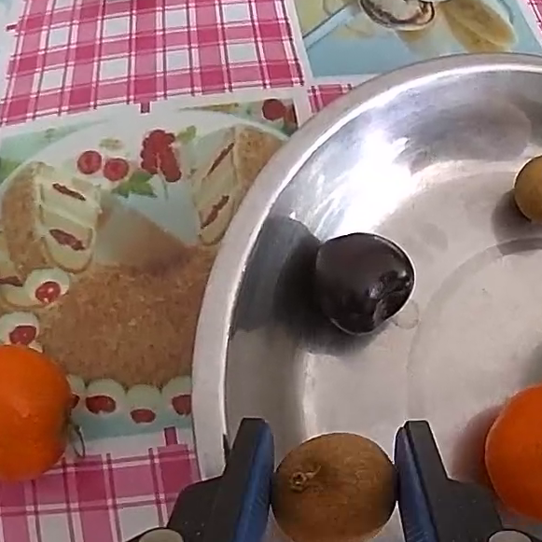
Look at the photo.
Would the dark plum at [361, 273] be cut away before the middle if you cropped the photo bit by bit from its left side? No.
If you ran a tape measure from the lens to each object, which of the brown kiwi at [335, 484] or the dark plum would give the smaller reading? The brown kiwi.
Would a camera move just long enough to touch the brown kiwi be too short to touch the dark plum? Yes.
